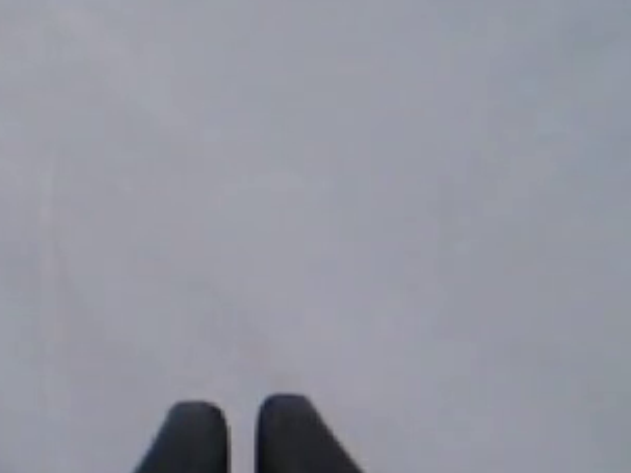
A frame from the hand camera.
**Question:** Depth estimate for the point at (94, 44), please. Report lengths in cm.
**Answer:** Around 76 cm.

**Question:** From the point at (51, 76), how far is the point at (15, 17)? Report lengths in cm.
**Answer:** Close to 6 cm.

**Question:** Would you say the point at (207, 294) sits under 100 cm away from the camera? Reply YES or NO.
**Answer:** YES

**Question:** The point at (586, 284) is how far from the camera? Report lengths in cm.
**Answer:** The depth is 67 cm.

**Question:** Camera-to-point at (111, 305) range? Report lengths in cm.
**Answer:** Maybe 72 cm.

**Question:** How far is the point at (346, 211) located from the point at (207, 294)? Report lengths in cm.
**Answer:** Somewhere around 11 cm.

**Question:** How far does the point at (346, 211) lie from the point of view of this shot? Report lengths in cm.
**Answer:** Approximately 70 cm.

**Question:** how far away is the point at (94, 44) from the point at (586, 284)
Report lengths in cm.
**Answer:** About 39 cm, straight-line.

